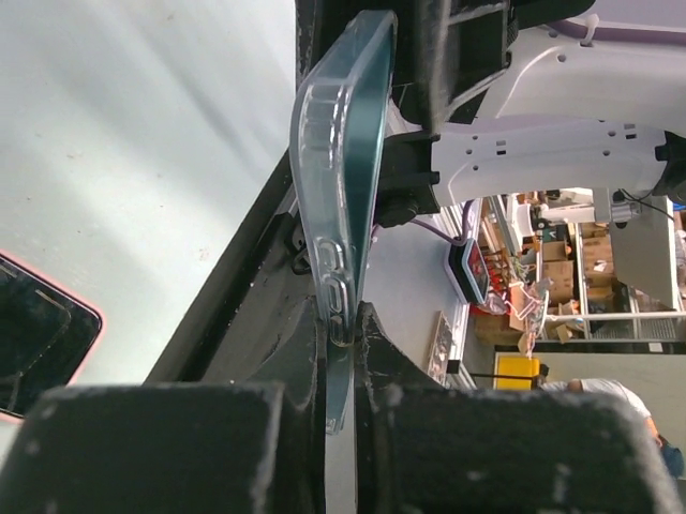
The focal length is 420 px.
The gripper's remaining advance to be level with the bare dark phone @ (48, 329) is 1.7in.
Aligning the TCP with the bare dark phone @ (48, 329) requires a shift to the left.
